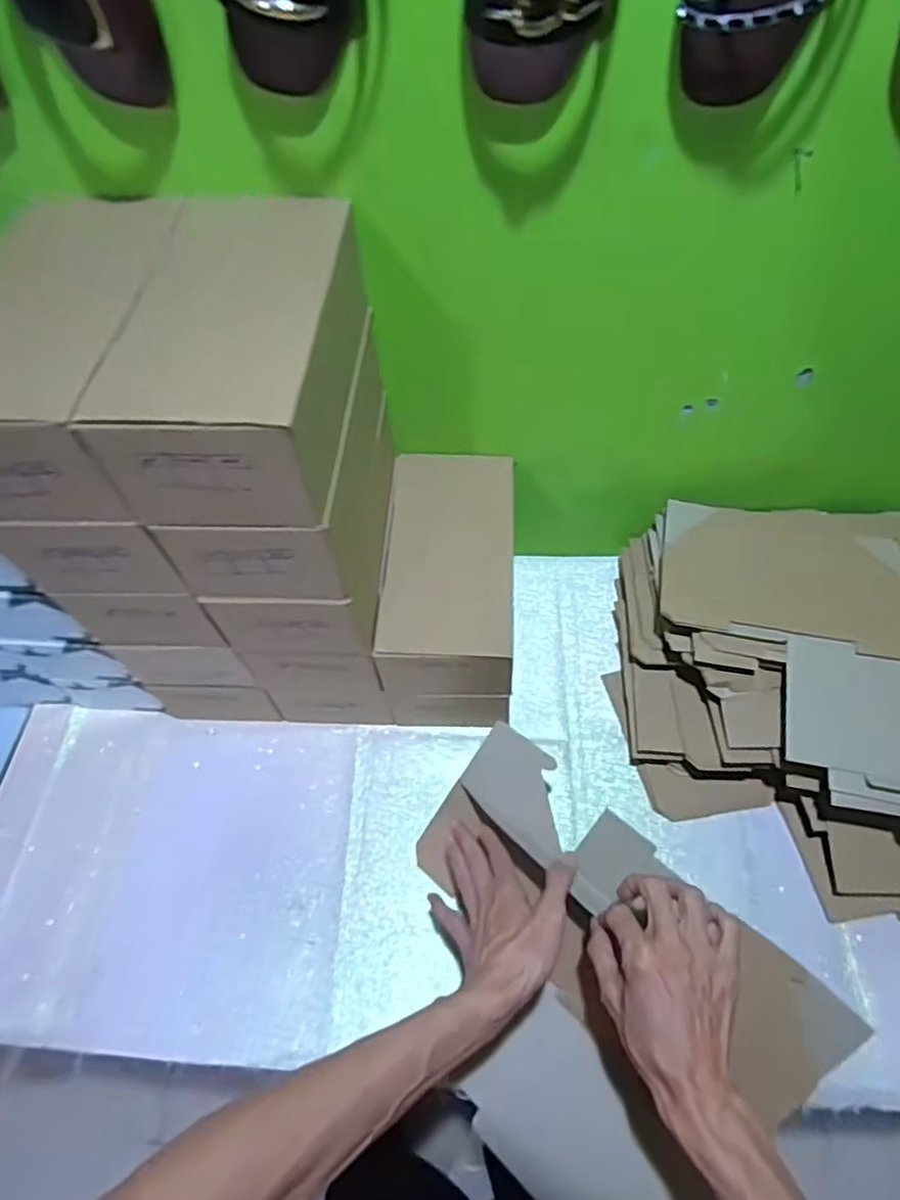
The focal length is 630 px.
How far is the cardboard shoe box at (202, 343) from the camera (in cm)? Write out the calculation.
Edges: (221, 198), (221, 528)
Actual size ~ 25.6 cm
Apparent size = 528 - 198 = 330 px
Distance from the camera = focal length * actual size / apparent size = 630 * 25.6 / 330 = 48.9 cm
